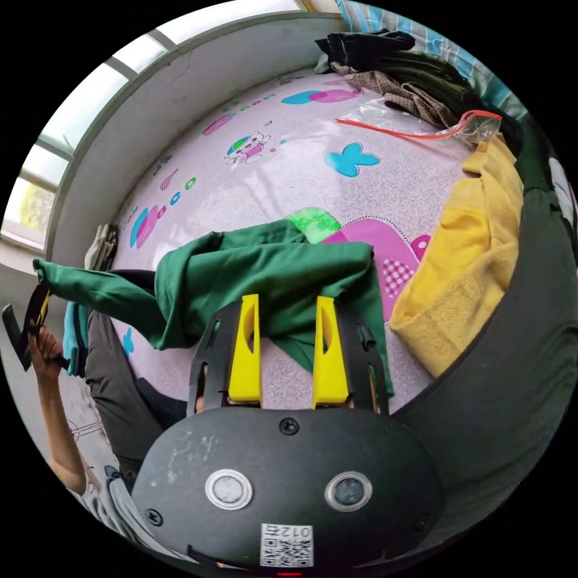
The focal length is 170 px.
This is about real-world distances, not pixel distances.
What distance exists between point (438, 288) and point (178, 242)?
0.513 meters

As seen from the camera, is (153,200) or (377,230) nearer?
(377,230)

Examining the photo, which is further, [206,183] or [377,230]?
[206,183]

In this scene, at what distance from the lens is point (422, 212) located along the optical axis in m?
0.208

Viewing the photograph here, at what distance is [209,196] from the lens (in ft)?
1.174

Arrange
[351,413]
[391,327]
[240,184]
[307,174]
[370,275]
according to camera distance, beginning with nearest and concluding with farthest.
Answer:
[351,413]
[391,327]
[370,275]
[307,174]
[240,184]

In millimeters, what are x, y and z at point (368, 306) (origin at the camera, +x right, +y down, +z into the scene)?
(106, 15, 212)

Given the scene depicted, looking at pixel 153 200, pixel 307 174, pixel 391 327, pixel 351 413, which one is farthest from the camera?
pixel 153 200

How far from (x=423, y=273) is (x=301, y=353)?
0.634 feet

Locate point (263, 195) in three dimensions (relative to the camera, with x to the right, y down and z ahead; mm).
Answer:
(-52, -198, 303)

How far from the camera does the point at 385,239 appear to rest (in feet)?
0.731

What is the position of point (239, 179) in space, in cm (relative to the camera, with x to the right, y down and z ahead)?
(-11.6, -27.1, 33.5)

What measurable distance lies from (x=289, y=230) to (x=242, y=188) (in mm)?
184

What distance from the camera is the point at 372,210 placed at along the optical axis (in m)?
0.234

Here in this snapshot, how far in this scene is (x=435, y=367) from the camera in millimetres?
132

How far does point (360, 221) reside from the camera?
23.7 centimetres

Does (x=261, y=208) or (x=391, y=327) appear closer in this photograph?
(x=391, y=327)

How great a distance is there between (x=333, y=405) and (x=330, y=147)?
42.8 cm

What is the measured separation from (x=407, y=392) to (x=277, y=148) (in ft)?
1.784

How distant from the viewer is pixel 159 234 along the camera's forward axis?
41.1 cm

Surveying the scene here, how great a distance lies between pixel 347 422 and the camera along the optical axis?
0.146 feet

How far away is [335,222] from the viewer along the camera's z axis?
0.818 ft

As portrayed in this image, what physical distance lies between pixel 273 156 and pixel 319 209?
209 millimetres
